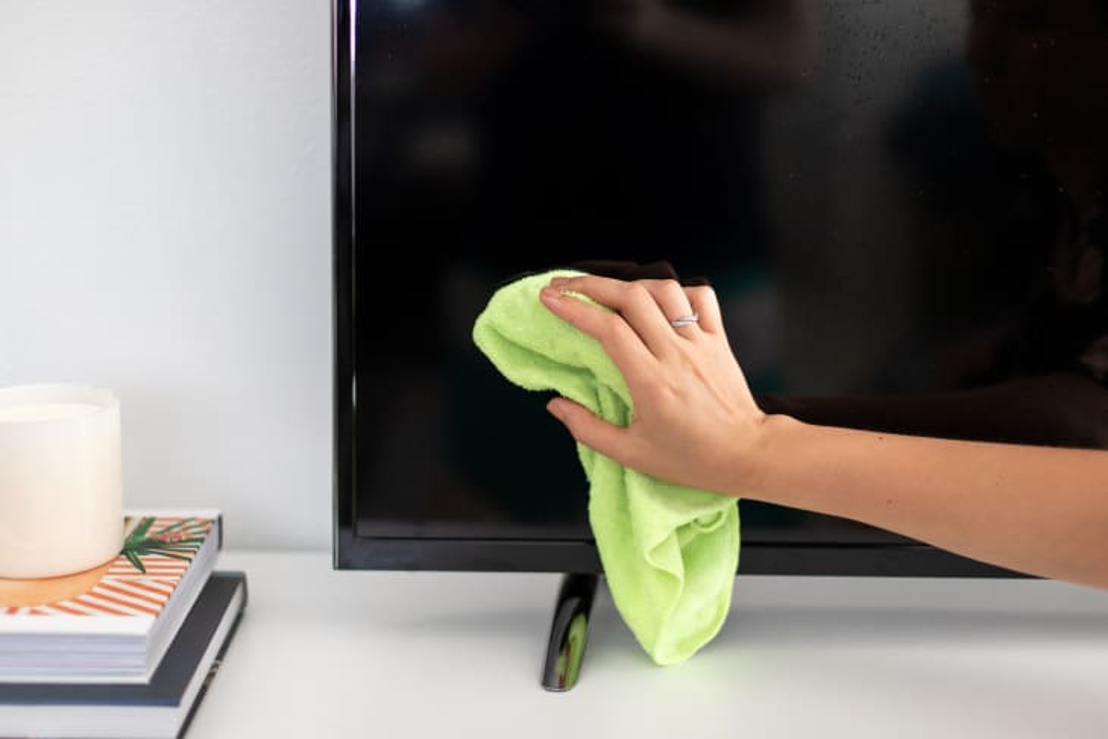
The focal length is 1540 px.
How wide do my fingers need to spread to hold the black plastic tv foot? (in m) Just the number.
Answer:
0.03
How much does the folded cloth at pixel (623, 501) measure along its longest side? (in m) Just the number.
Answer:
0.26
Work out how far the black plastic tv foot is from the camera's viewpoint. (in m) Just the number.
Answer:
1.05
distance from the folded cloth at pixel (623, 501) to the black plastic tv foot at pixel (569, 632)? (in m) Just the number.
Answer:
0.11
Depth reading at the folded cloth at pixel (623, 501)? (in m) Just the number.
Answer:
1.00
